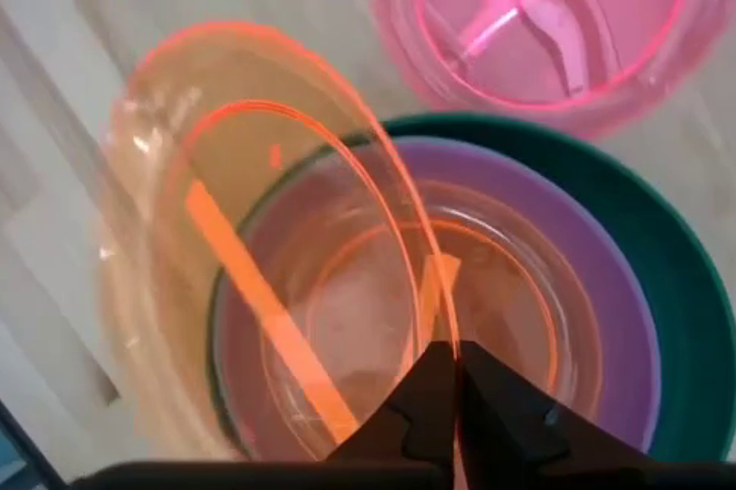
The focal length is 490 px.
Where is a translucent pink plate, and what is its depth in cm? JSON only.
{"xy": [568, 62], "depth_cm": 21.8}
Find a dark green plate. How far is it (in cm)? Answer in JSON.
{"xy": [651, 234], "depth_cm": 19.2}
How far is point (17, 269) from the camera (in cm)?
30.3
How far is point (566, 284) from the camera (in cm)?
18.5
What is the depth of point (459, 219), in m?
0.191
